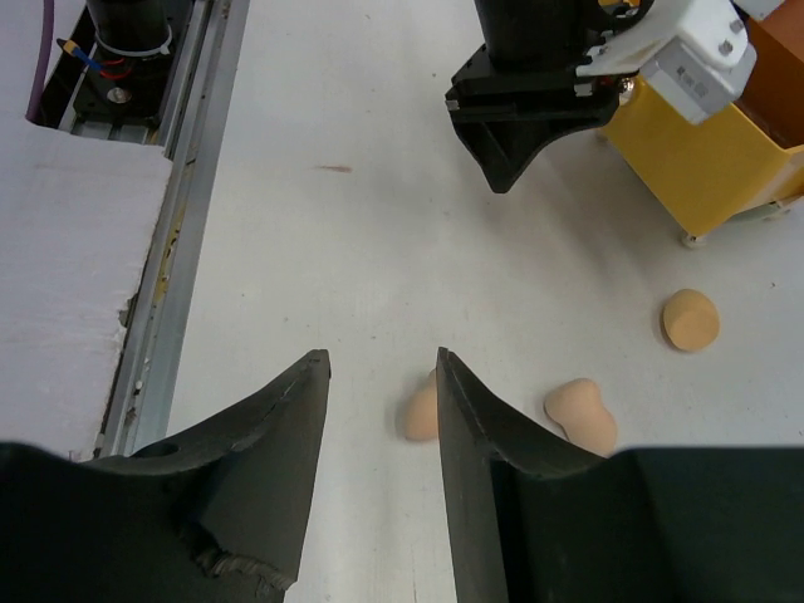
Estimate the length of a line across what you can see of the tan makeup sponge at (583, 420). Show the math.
Actual span ≈ 3.2 cm
Edge pixels: (564, 431), (606, 409)
Apparent span = √((606 − 564)² + (431 − 409)²) = 47 px
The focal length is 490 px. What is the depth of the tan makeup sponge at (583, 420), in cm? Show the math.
Distance = focal length × actual span ÷ apparent span = 490 × 3.2 ÷ 47 = 33.4 cm
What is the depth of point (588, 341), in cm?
40.4
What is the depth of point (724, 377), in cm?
41.1
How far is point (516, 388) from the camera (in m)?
0.371
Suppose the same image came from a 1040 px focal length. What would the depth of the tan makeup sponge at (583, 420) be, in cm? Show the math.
Distance = focal length × actual span ÷ apparent span = 1040 × 3.2 ÷ 47 = 70.8 cm
